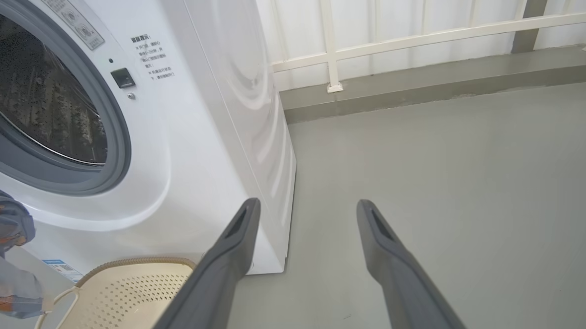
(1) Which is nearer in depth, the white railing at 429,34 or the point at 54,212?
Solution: point at 54,212
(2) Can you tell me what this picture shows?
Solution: It shows a white front-loading washing machine standing on a grey floor near a white railing, with a pale perforated basket in front of it and two grey gripper fingers at the bottom.
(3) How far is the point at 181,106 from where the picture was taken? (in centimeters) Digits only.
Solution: 29.2
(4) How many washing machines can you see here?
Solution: Just one.
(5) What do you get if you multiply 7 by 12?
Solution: 84
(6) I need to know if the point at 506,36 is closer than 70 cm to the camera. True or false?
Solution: false
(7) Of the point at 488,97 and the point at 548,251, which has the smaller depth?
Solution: point at 548,251
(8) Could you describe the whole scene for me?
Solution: A white front-loading washing machine stands at the left on a smooth grey floor, with a cream perforated basket and some crumpled clear plastic near the lower left corner. A white railing runs along a low grey ledge at the back, and the floor on the right is bare. Two dark grey gripper fingers reach in from the bottom edge.
